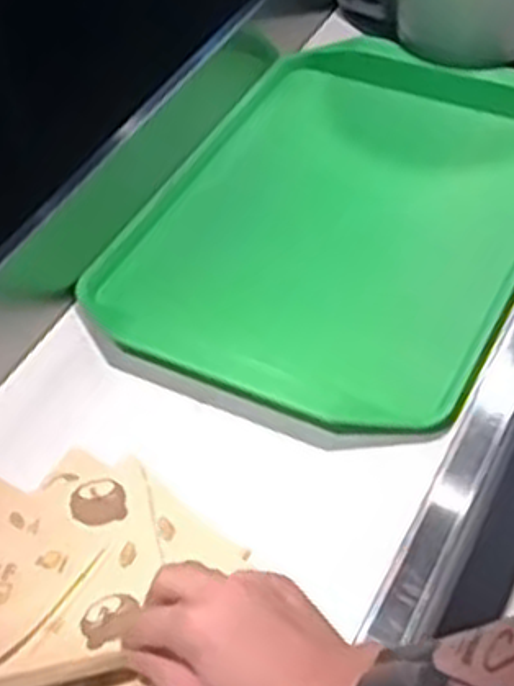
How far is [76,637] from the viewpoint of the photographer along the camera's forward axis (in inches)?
25.66

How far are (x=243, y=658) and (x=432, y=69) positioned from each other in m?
0.61

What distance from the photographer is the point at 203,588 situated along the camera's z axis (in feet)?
1.88

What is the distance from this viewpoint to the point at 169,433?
0.78 meters

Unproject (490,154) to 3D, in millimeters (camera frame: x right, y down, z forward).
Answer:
(206, -166, 961)

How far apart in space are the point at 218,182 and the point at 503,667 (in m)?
0.58

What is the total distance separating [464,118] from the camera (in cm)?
97.2

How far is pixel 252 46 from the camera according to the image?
1.07m

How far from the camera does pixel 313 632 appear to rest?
0.57 metres

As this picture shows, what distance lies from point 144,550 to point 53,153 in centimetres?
66.0

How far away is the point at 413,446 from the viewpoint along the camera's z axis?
738mm

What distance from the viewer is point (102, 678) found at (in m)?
0.64

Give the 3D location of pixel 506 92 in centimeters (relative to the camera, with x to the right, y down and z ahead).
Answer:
(22.2, -22.2, 96.2)

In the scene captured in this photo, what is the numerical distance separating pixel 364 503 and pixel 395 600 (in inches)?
4.02

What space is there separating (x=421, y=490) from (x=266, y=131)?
1.320ft

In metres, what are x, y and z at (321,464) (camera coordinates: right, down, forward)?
(0.043, 0.079, 0.744)

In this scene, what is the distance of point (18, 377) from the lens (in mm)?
800
